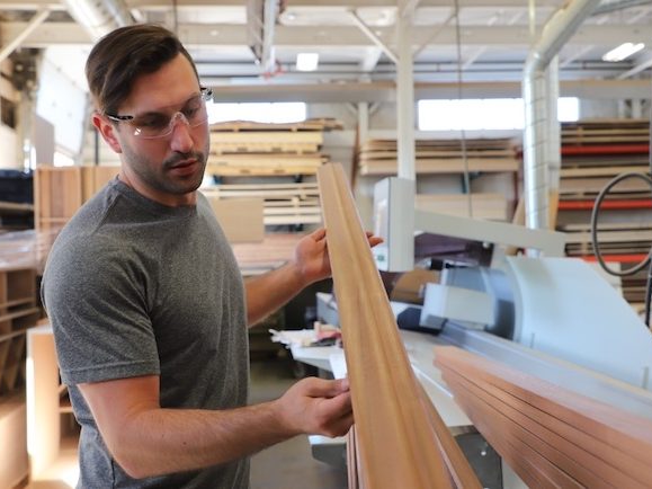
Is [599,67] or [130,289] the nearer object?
[130,289]

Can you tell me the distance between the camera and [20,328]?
3960mm

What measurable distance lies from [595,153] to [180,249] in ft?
22.3

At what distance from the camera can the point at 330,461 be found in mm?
1867

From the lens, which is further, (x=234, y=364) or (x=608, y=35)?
(x=608, y=35)

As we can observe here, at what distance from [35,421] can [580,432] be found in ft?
10.2

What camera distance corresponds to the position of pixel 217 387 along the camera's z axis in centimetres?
101

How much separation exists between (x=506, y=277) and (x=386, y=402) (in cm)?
188

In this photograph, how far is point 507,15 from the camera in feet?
23.1

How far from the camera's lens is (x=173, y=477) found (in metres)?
0.95

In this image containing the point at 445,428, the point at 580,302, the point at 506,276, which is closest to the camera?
the point at 445,428

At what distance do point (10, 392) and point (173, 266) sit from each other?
133 inches

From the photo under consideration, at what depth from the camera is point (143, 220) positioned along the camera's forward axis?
97cm

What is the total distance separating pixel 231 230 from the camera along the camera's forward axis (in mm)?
5003

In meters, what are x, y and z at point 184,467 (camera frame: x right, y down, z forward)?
(-0.17, 0.27, 0.75)

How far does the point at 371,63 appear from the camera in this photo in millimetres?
7815

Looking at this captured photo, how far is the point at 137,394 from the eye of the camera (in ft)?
2.64

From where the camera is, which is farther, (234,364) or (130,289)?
(234,364)

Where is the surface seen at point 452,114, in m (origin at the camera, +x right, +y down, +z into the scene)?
(1.72, -1.77, 8.39)

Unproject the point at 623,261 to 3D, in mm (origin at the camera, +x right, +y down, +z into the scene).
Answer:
(3143, 184, 6486)

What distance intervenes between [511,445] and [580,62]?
8.53 meters

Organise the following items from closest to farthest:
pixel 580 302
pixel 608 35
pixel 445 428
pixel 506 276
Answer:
1. pixel 445 428
2. pixel 580 302
3. pixel 506 276
4. pixel 608 35

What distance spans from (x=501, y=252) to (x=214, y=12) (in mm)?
5585
